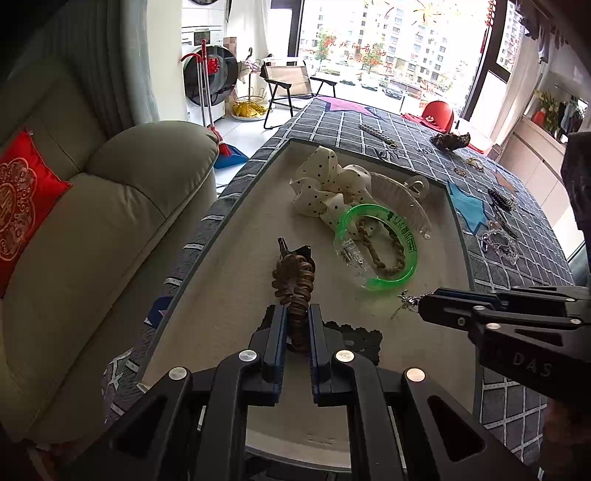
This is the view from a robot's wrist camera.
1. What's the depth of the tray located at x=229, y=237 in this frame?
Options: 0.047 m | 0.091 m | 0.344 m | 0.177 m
0.177 m
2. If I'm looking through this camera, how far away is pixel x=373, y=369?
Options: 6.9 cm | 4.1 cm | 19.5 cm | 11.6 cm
6.9 cm
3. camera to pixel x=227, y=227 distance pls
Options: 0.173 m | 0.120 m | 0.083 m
0.173 m
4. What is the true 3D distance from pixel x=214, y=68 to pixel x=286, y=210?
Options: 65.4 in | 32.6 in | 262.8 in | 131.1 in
65.4 in
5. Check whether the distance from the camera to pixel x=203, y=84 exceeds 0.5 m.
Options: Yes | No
Yes
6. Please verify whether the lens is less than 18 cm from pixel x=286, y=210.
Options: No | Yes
No
